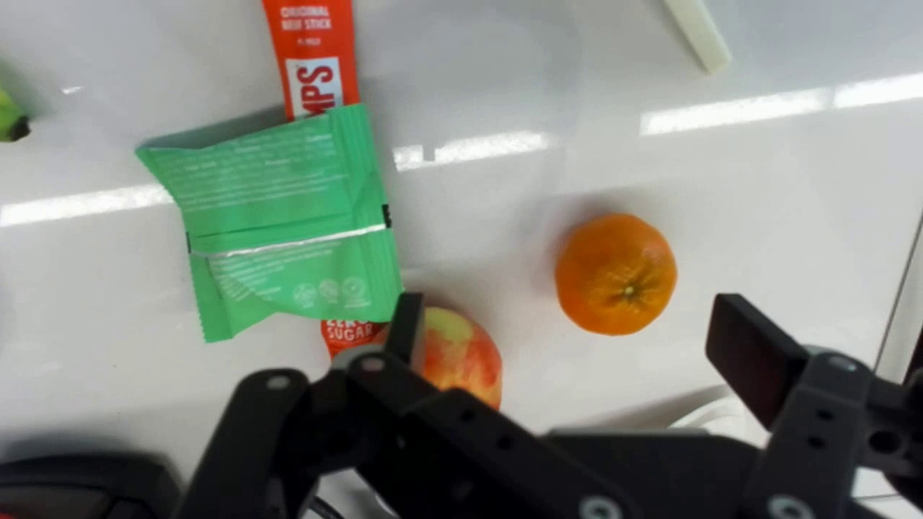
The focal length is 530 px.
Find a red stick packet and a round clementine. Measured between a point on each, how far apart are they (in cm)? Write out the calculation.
Red stick packet: at (308, 22), depth ≈ 19.2 cm
Round clementine: at (616, 264), depth ≈ 21.8 cm
Gap in the image plane ≈ 14.8 cm
Depth gap = 21.8 - 19.2 = 2.6 cm
Straight-line distance = √(gap in the image plane² + depth gap²) = √(14.8² + 2.6²) = 15.0 cm
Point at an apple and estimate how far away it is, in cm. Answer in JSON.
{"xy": [463, 365], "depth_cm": 22.1}
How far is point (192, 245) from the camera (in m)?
0.223
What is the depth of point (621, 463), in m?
0.089
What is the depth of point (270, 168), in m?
0.203
